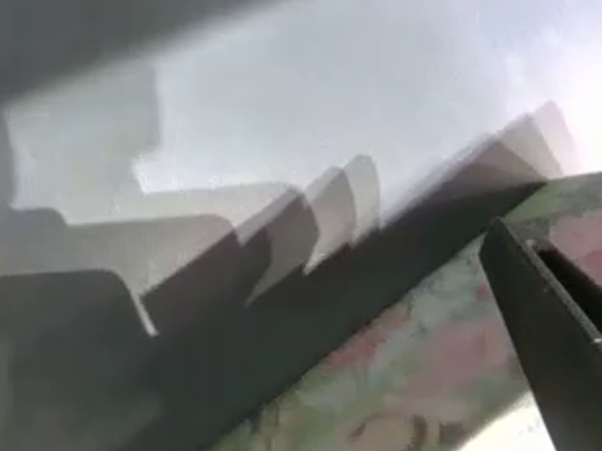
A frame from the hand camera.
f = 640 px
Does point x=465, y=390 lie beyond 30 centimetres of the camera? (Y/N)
N
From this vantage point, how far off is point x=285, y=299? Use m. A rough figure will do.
around 0.16 metres
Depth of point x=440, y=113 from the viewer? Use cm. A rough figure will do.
around 18 centimetres
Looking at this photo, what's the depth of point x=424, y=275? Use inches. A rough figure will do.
around 7 inches
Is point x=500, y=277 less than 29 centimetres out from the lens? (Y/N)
Y
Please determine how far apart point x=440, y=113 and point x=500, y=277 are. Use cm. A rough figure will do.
around 7 centimetres
